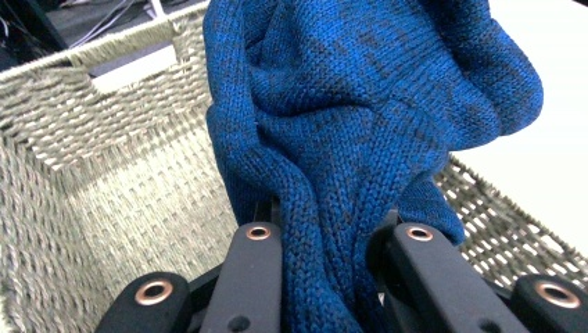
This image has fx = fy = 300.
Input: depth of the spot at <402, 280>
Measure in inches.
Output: About 2.7 inches.
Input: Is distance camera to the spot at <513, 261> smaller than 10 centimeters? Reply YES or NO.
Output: NO
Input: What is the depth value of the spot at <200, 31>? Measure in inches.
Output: Close to 11.9 inches.
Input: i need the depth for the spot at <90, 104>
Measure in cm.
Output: That's 28.8 centimeters.
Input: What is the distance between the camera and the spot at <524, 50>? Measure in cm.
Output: That's 44.3 centimeters.
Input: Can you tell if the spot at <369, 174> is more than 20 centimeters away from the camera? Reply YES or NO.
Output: NO
